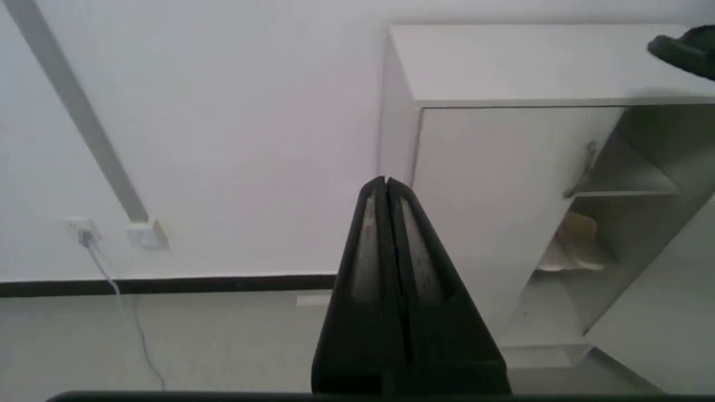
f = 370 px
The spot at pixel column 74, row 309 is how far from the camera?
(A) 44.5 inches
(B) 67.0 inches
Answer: (A)
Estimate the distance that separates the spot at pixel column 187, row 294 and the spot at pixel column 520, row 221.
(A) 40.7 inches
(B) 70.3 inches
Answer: (A)
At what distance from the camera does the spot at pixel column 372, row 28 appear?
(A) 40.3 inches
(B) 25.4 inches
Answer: (B)
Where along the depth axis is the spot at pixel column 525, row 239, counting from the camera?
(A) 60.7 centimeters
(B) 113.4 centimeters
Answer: (A)
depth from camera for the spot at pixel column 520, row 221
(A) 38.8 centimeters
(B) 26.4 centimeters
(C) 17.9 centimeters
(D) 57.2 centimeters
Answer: (D)
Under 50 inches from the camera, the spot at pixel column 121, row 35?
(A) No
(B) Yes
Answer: (B)
